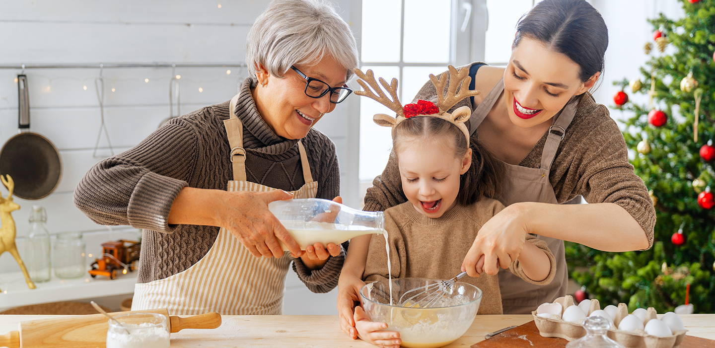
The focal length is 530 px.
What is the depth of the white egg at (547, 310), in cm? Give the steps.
Endpoints: (537, 307), (562, 310)
True span ≈ 5.6 cm
Apparent span = sqrt((562 - 537)^2 + (310 - 307)^2) = 25 px
Depth = focal length * true span / apparent span = 530 * 5.6 / 25 = 118.7 cm
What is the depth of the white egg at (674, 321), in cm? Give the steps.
Endpoints: (666, 312), (682, 330)
True span ≈ 5.1 cm
Apparent span = sqrt((682 - 666)^2 + (330 - 312)^2) = 24 px
Depth = focal length * true span / apparent span = 530 * 5.1 / 24 = 112.6 cm
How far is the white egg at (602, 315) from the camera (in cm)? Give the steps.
Endpoints: (590, 313), (613, 324)
True span ≈ 5.3 cm
Apparent span = sqrt((613 - 590)^2 + (324 - 313)^2) = 25 px
Depth = focal length * true span / apparent span = 530 * 5.3 / 25 = 112.4 cm
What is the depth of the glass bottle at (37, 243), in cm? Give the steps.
Endpoints: (37, 205), (37, 282)
True span ≈ 34.5 cm
Apparent span = 282 - 205 = 77 px
Depth = focal length * true span / apparent span = 530 * 34.5 / 77 = 237.5 cm
